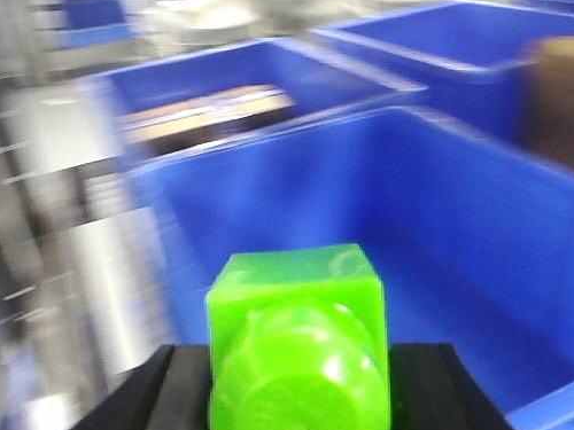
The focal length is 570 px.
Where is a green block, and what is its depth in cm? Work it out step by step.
Pixel: (296, 302)
Edges: (213, 385), (390, 381)
Size in the image = √((390 − 213)² + (385 − 381)²) = 177 px
Physical size ≈ 2.9 cm
Distance = focal length × physical size / size in the image = 570 × 2.9 / 177 = 9.3 cm
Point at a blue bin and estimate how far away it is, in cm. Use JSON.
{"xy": [458, 233], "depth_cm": 59.0}
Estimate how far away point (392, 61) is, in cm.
89.2
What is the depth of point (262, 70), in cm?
105.9
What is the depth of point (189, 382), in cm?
10.2
